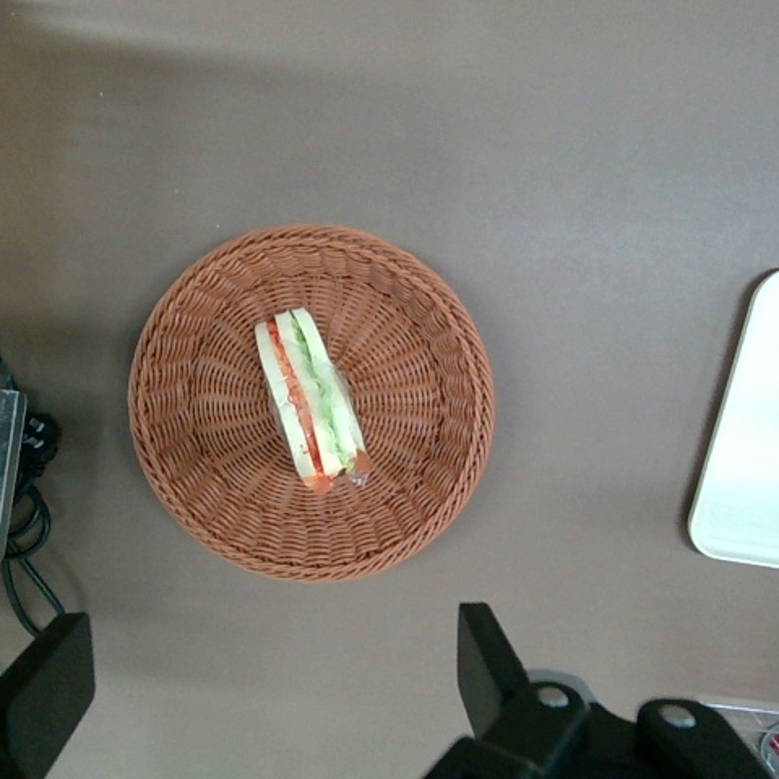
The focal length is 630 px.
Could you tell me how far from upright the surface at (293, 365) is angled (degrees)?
~40°.
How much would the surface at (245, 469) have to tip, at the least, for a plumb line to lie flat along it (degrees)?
~88°.
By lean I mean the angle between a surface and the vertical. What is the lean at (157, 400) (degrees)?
~30°.
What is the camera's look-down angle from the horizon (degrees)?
~79°.
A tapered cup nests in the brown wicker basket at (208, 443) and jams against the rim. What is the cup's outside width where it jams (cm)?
~27.3 cm.
